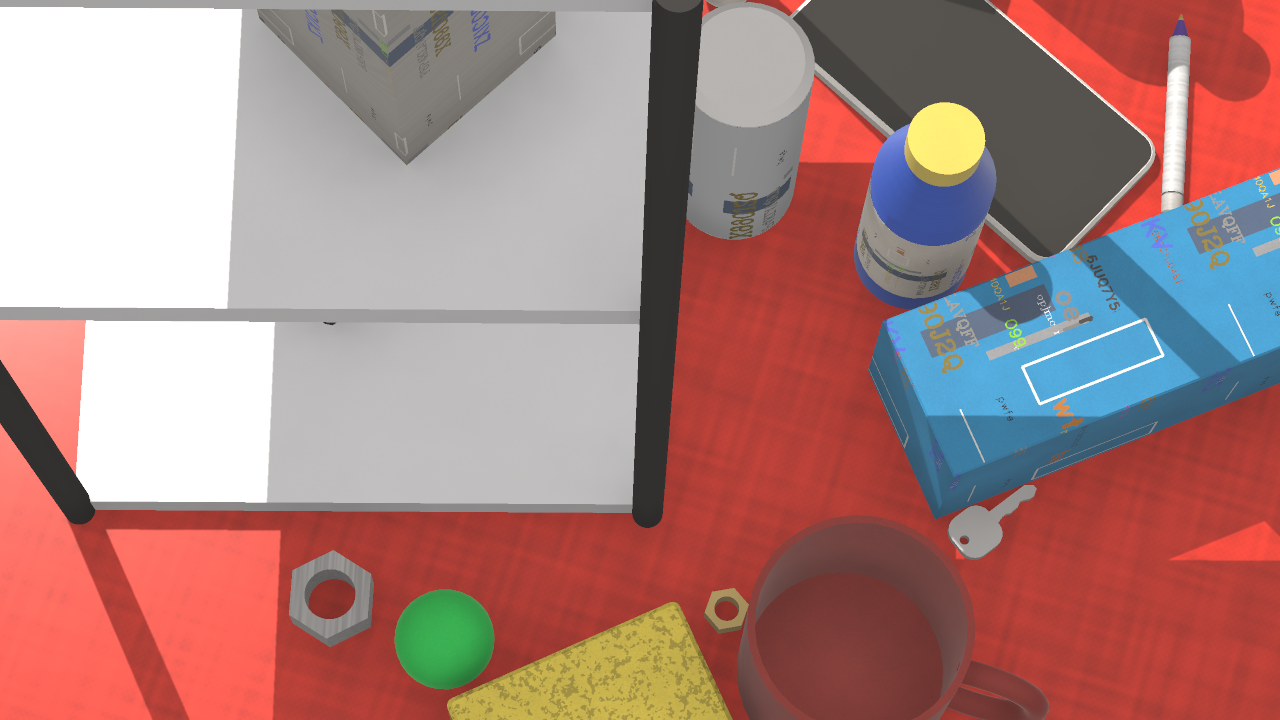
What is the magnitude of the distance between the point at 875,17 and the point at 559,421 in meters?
0.23

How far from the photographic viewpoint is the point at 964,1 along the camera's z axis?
1258 mm

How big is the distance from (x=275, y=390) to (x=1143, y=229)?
0.36m

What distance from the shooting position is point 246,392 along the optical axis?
119.3 cm

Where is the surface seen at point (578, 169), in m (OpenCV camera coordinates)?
(-0.021, -0.064, 0.960)

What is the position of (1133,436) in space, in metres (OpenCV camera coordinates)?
(0.206, 0.032, 1.197)

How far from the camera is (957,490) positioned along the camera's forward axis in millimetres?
1157

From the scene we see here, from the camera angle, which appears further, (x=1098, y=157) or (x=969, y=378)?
(x=1098, y=157)

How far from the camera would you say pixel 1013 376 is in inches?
45.00

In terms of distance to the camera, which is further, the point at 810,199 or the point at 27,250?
the point at 810,199

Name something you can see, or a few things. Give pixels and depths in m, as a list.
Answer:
- mug (868,632): 1.176 m
- key (984,525): 1.190 m

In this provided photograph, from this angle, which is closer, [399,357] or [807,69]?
[807,69]

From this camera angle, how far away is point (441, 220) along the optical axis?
3.129 feet

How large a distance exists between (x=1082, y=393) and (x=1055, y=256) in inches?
2.31

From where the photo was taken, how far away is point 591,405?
46.99 inches

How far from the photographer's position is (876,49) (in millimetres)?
1251

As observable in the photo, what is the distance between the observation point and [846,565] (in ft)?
3.84

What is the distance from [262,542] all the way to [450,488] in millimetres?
82
